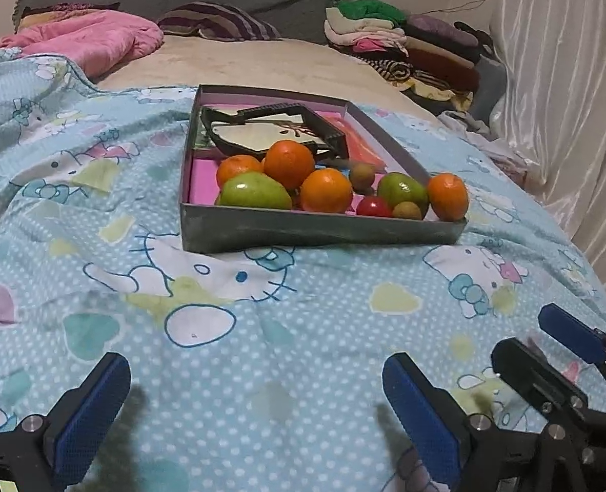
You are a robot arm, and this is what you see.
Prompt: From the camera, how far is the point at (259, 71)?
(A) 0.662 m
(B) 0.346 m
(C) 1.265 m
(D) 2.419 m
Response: A

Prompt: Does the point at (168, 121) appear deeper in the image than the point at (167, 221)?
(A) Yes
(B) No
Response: A

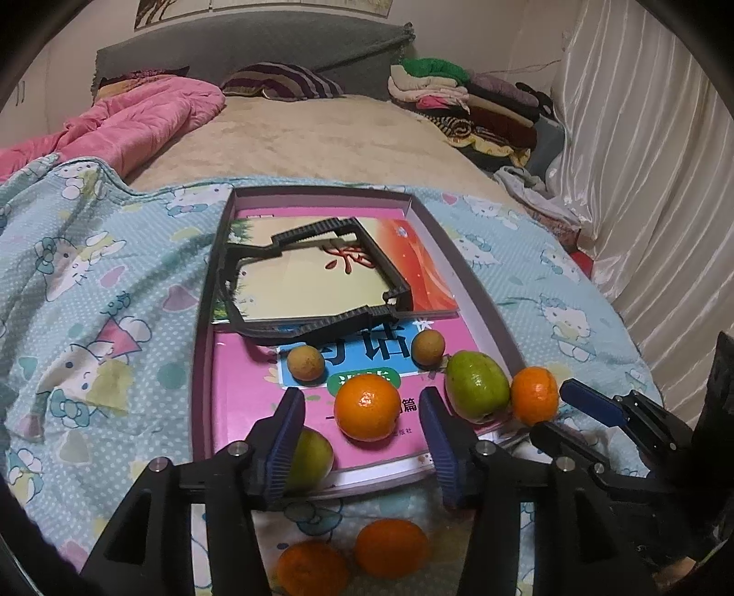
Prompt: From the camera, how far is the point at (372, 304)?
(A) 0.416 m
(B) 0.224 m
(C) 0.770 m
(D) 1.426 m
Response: B

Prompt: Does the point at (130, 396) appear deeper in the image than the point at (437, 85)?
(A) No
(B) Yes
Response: A

